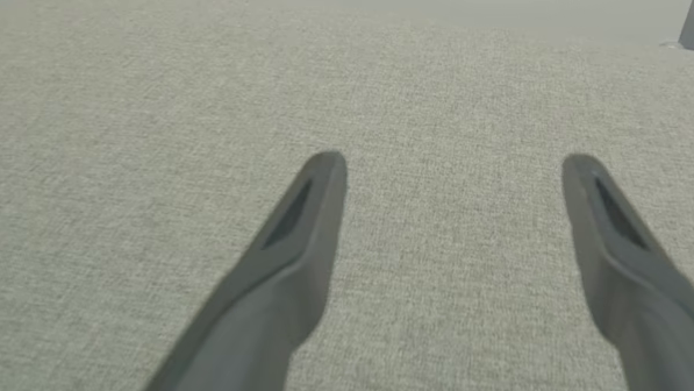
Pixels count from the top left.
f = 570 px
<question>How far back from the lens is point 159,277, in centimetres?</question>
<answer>About 22.3 cm.</answer>
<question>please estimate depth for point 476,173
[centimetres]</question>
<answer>Close to 25.4 cm.</answer>
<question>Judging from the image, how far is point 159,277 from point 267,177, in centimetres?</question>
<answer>It's about 6.1 cm.</answer>
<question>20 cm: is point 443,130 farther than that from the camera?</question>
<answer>yes</answer>
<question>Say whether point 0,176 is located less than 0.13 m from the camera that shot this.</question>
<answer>no</answer>
